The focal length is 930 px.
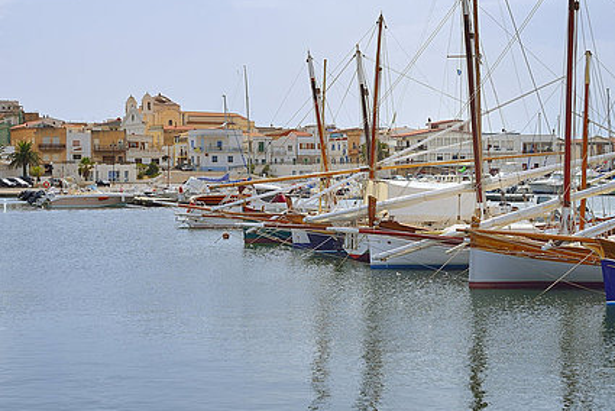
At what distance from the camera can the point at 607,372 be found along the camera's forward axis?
69.2 feet

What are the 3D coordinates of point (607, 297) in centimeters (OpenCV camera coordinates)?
(888, 272, 2790)

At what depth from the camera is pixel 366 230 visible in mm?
37831

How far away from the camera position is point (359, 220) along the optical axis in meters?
40.6

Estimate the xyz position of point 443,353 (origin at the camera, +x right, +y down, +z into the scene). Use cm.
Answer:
(331, 361, 2290)

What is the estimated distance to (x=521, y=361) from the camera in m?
22.1

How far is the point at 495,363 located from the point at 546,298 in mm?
9011

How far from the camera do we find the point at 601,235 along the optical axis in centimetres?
3168

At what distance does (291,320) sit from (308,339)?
2852mm

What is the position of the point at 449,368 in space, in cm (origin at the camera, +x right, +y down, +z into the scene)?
(323, 371, 2148)

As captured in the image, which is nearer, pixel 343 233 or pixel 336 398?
pixel 336 398

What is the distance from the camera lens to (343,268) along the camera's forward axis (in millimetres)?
40121

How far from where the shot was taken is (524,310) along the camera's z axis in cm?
2849

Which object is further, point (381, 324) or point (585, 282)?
point (585, 282)

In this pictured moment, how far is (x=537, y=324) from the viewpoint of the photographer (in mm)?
26322

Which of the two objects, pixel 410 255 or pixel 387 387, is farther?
pixel 410 255

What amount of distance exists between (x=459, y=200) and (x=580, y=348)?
1853 centimetres

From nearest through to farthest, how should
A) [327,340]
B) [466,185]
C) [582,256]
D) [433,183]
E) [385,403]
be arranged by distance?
[385,403] < [327,340] < [582,256] < [466,185] < [433,183]

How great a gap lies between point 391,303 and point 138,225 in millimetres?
40330

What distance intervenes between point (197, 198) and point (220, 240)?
12.5 metres

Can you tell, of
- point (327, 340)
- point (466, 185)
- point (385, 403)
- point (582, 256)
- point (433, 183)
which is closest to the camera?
point (385, 403)

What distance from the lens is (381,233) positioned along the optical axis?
37435 millimetres

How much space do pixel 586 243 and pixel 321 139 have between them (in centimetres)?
2219
